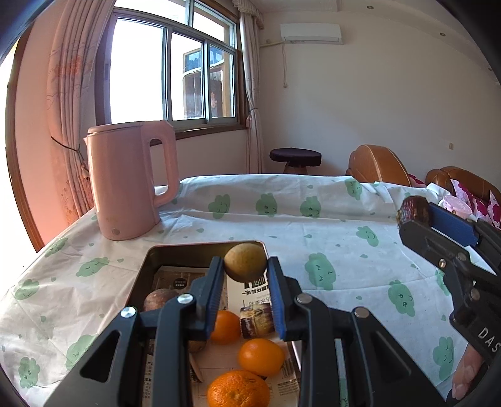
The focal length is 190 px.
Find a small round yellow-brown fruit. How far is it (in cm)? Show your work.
Location: (246, 259)
Opposite edges: (225, 265), (266, 259)
Span in the image = √((266 − 225)² + (265 − 259)²) = 41 px
Actual span ≈ 2.6 cm
Distance = focal length × actual span ÷ span in the image = 190 × 2.6 ÷ 41 = 12.0 cm
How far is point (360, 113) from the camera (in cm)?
183.7
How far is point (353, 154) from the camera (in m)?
1.759
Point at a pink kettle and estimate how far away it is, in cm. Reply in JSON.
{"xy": [126, 199], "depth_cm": 29.4}
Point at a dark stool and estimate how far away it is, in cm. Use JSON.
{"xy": [298, 158], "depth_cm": 190.9}
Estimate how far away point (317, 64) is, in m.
1.748
